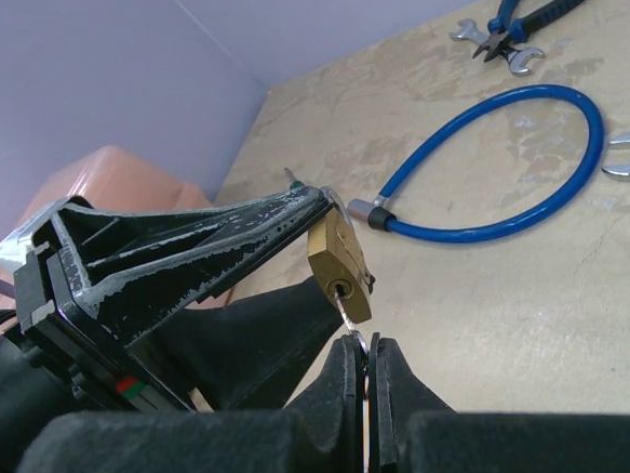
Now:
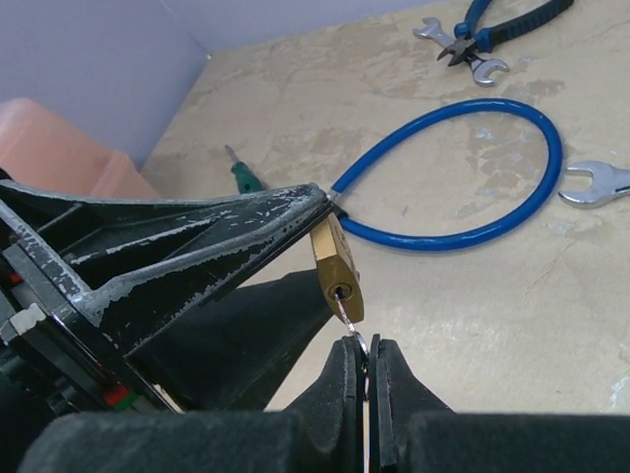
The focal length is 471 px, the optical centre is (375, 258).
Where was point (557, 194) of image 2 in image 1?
[600, 170]
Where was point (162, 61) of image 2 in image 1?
[227, 101]
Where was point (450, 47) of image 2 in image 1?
[484, 43]
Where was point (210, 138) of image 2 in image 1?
[271, 163]
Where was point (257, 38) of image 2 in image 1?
[309, 67]
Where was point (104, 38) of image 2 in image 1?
[176, 88]
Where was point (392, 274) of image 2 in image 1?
[441, 268]
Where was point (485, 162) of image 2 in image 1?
[526, 149]
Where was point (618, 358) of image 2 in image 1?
out of view
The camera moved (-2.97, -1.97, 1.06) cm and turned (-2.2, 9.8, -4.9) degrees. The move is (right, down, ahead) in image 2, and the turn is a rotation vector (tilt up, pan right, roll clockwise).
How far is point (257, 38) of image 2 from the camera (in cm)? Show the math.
Same point in image 1: (309, 67)
Lens distortion: small
Corrected for the turn = (309, 67) rotated by (2.2, -9.8, 4.9) degrees = (241, 29)
Disparity in x = 241 - 257 = -16 px
Pixels from centre = 241 - 375 = -134 px
Depth = (focal length * move right - pixels from centre * move ahead) / disparity = (471 * (-2.97) - (-134) * 1.06) / (-16) = (-1398.87 - (-142.04)) / (-16) = -1256.83 / (-16) = 78.6 cm
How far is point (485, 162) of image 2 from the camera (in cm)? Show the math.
Same point in image 1: (526, 149)
Lens distortion: small
Corrected for the turn = (526, 149) rotated by (2.2, -9.8, 4.9) degrees = (451, 144)
Disparity in x = 451 - 485 = -34 px
Pixels from centre = 451 - 375 = 76 px
Depth = (focal length * move right - pixels from centre * move ahead) / disparity = (471 * (-2.97) - 76 * 1.06) / (-34) = (-1398.87 - 80.56) / (-34) = -1479.43 / (-34) = 43.5 cm
